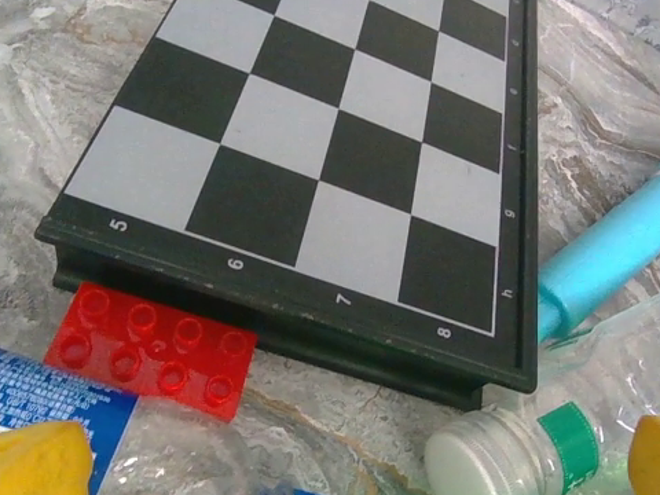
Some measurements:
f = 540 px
3D distance between point (87, 136) and point (363, 347): 14.8 cm.
camera range to point (403, 11): 27.5 cm.
distance point (593, 278) to point (403, 11): 16.3 cm.
3D dist point (106, 17) to point (535, 3): 24.1 cm.
depth to point (106, 17): 26.6 cm.
camera range to point (593, 278): 24.7 cm.
more distant: point (535, 3) or point (106, 332): Point (535, 3).
